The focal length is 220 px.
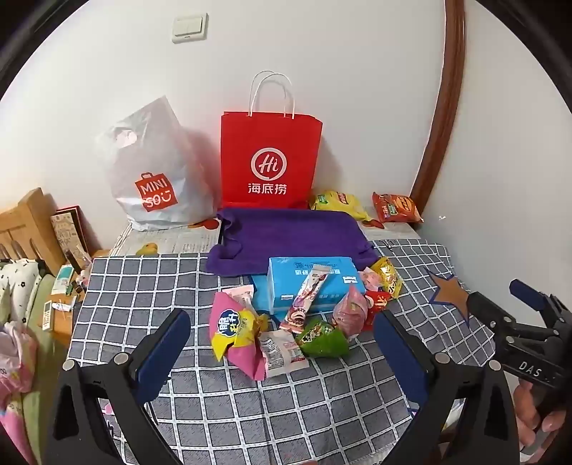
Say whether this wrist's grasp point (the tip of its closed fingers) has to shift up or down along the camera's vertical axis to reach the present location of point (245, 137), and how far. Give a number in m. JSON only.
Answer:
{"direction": "up", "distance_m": 0.281}

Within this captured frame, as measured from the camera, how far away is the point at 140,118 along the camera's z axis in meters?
0.30

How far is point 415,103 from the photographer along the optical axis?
1.632 ft

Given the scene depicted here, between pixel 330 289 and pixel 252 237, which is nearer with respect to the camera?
pixel 330 289

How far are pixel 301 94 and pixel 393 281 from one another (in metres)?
0.50

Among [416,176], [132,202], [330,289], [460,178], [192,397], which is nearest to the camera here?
[192,397]

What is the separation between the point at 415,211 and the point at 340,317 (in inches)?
23.15

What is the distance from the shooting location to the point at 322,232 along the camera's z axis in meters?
0.55

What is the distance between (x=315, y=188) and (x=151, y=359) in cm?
66.5

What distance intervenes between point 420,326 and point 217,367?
366mm

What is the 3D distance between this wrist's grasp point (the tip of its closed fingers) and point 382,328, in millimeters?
61

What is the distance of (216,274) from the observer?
1.320 feet

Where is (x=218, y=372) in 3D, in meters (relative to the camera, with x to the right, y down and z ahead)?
(-0.086, 0.170, 0.259)

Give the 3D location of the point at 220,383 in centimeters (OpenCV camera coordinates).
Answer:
(-8.2, 18.1, 24.6)

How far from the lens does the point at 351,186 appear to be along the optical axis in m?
0.69

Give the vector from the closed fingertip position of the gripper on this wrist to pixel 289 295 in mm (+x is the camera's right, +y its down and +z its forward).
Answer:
(11, 37, 195)

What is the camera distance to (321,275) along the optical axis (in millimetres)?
304

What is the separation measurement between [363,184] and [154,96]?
2.273 ft

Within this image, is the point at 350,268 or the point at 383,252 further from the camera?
the point at 383,252

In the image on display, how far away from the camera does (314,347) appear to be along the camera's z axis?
29.0cm

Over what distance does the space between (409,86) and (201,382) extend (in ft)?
2.89

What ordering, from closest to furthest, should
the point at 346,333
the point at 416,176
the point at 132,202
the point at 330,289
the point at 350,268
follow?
the point at 346,333
the point at 330,289
the point at 350,268
the point at 132,202
the point at 416,176

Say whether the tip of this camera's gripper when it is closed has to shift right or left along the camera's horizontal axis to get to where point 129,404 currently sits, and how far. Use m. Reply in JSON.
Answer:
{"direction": "left", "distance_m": 0.045}

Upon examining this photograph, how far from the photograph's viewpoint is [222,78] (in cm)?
41.2

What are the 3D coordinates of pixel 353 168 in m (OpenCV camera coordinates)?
(0.228, -0.254, 0.644)

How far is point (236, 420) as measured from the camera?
21.2cm

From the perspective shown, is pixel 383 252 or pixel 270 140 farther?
pixel 383 252
